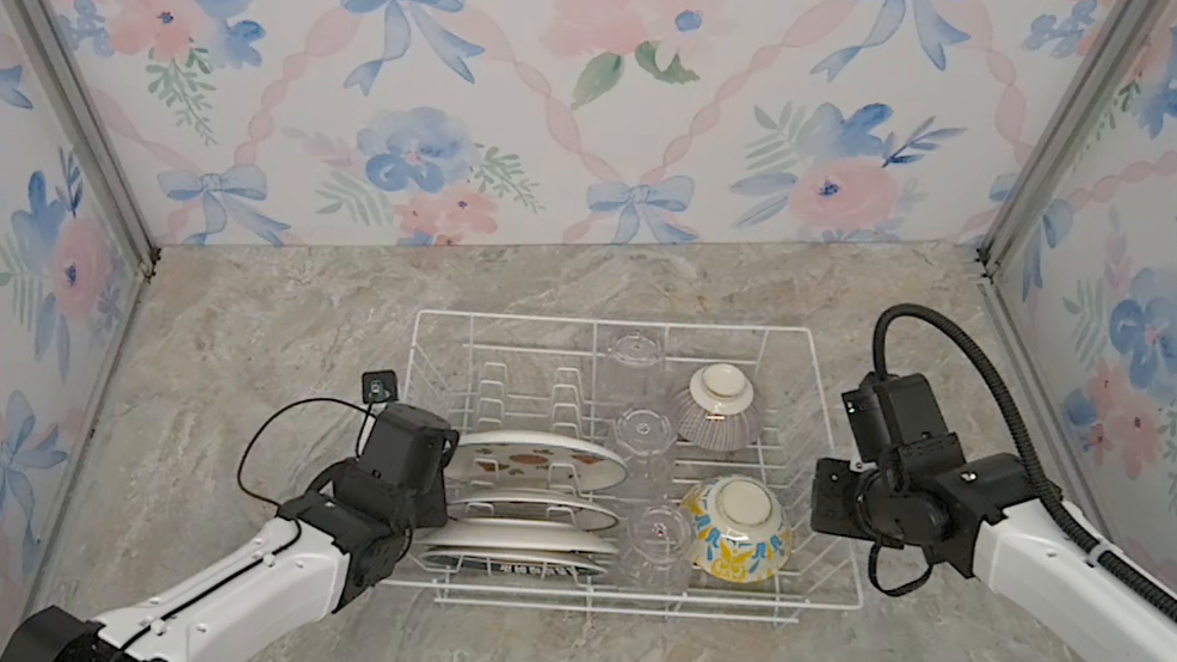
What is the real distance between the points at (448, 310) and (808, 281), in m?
0.483
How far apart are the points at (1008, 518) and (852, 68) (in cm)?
64.7
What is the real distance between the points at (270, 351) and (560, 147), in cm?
45.1
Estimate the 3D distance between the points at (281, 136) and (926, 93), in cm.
78.8
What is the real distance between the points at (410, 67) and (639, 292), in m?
0.410
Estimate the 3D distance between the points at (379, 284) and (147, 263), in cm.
33.7
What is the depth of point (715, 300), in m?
1.178
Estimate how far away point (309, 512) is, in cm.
65.0
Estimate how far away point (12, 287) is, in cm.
96.1
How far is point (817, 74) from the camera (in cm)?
105.2
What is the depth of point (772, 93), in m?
1.068
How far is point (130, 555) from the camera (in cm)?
94.9
